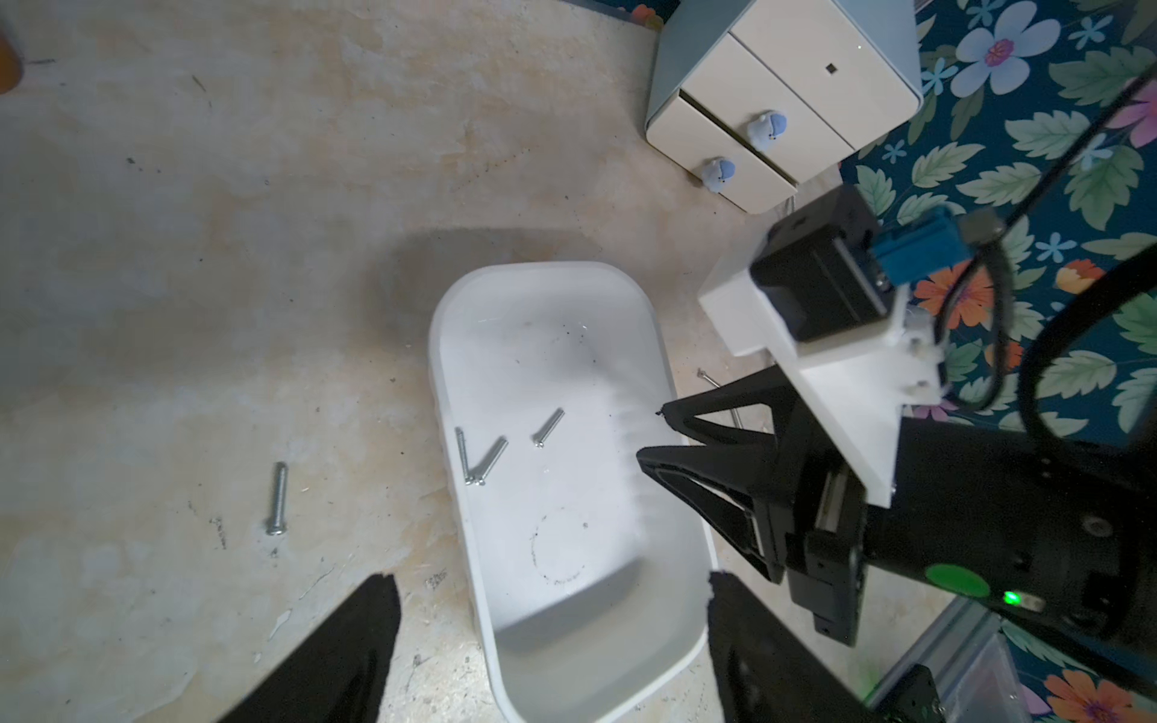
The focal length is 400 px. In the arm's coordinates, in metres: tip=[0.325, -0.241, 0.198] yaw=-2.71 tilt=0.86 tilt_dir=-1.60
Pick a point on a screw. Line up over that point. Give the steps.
Screw: at (275, 528)
Spot straight below the gripper: (430, 525)
Error right in the picture ≈ -0.080 m
Error up in the picture ≈ 0.001 m
Picture right, in the arm's axes = (cos(yaw), sin(yaw)) = (cos(-2.71), sin(-2.71)) = (-0.908, -0.418)
Picture up, in the arm's axes = (-sin(yaw), cos(yaw)) = (0.418, -0.908)
Move = error right × picture right + error up × picture up = -0.080 × (-0.908, -0.418) + 0.001 × (0.418, -0.908) = (0.073, 0.033) m
Target = tip + move = (0.325, -0.241) + (0.073, 0.033) = (0.398, -0.208) m
Distance to move = √(0.073² + 0.033²) = 0.080 m
Lined up already (within 0.02 m)? 0.080 ≥ 0.02, so no
